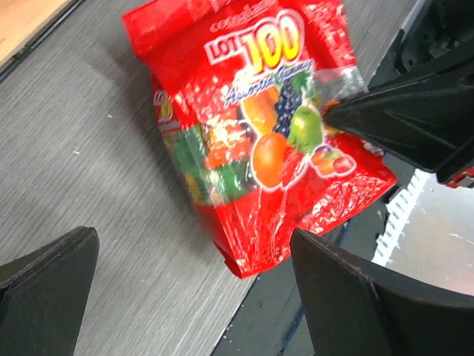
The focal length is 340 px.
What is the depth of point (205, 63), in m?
0.186
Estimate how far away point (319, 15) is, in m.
0.207
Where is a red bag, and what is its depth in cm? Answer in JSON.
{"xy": [246, 61], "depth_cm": 19.3}
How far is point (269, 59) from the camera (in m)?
0.199
